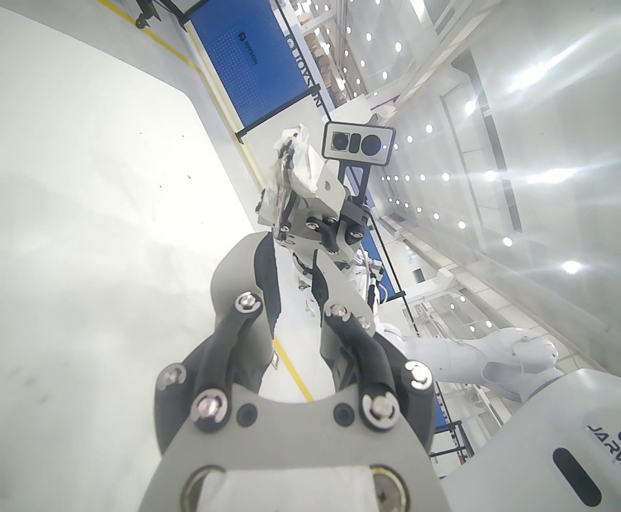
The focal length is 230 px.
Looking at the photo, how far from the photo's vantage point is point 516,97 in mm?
2720

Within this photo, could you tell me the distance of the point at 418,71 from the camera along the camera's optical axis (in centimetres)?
405.3

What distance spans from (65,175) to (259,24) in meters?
3.252

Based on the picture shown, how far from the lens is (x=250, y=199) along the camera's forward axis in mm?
2571

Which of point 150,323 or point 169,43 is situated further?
point 169,43

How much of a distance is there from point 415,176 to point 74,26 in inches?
261.38

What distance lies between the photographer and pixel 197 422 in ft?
0.191

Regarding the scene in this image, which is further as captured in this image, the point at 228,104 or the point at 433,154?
the point at 433,154

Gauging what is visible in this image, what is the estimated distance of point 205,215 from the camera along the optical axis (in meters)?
0.479

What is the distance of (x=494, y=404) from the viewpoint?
4.251 m

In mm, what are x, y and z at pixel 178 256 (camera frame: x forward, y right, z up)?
(364, -194, -1)

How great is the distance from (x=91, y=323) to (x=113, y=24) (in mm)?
2253

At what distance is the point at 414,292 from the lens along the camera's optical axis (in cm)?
602.3

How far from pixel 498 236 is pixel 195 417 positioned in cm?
571.0

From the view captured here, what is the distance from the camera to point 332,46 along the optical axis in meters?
5.706

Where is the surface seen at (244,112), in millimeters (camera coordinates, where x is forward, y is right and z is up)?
(2757, -684, 1740)

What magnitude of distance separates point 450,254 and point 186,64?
21.676 feet

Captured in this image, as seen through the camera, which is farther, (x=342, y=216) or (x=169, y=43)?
(x=169, y=43)

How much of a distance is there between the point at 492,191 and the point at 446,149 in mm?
1289

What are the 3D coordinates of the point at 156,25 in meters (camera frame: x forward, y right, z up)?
(1.924, -1.324, 2.101)

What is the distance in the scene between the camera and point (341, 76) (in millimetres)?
6011

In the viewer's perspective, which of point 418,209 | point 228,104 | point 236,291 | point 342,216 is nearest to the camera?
point 236,291

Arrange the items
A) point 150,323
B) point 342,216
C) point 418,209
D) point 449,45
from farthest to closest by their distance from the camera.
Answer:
point 418,209 → point 449,45 → point 150,323 → point 342,216
